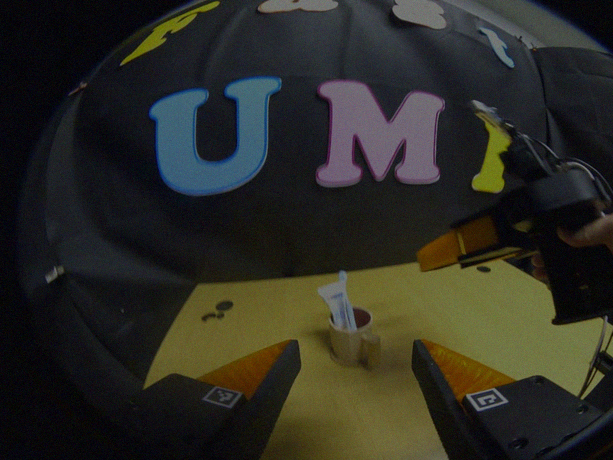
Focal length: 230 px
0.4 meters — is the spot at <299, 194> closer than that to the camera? No
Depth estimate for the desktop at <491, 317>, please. 0.375 meters.
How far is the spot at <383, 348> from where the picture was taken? 0.375 meters, roughly.
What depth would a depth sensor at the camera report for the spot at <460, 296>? About 0.482 meters.
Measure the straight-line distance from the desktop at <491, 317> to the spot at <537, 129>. The distance is about 0.824 meters.
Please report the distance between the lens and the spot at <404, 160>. I'd estimate 0.533 meters.
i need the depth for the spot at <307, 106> Estimated at 0.476 meters.
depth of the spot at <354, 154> 0.526 meters, roughly.
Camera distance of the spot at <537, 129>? About 0.451 meters.
